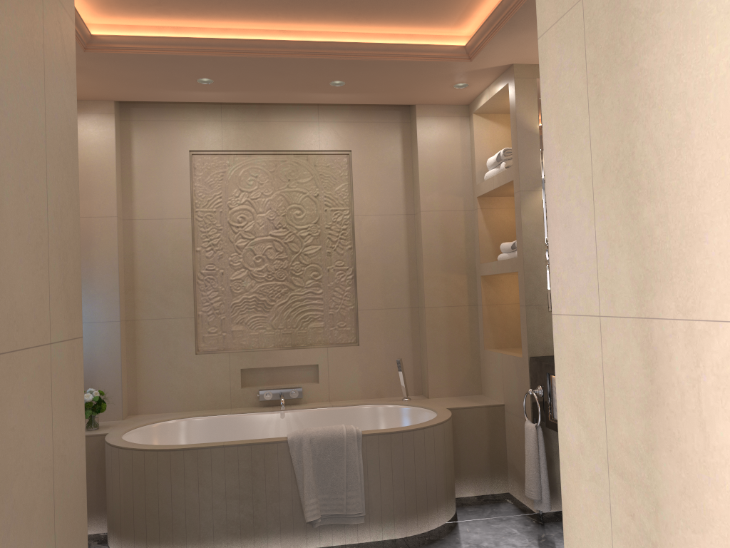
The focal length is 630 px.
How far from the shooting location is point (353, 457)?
3111 mm

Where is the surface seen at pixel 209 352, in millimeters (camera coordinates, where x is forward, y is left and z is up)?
(4101, 1010, -506)

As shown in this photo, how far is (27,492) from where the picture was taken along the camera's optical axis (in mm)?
934

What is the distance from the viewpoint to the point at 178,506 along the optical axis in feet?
9.88

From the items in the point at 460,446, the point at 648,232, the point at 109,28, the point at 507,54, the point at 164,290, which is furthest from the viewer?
the point at 164,290

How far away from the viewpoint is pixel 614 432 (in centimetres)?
120

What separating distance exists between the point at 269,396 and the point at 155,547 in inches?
48.1

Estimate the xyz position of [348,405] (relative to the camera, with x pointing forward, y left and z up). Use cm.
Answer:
(407, 11, -85)

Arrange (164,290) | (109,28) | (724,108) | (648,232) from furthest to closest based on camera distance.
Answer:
1. (164,290)
2. (109,28)
3. (648,232)
4. (724,108)

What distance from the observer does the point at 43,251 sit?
41.2 inches

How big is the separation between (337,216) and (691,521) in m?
3.46

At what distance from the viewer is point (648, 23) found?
41.6 inches

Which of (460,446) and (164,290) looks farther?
(164,290)

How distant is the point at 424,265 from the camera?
4.20 metres

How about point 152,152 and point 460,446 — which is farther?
point 152,152

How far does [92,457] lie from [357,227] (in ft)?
6.94

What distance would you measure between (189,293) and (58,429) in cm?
305

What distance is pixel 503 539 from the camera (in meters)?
3.11

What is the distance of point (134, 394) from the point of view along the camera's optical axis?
3.99 metres

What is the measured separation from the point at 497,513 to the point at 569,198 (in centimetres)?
262

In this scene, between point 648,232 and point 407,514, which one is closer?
point 648,232

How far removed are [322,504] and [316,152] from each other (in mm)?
2288

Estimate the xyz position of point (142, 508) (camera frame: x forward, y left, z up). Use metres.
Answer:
(3.04, 1.07, -1.13)
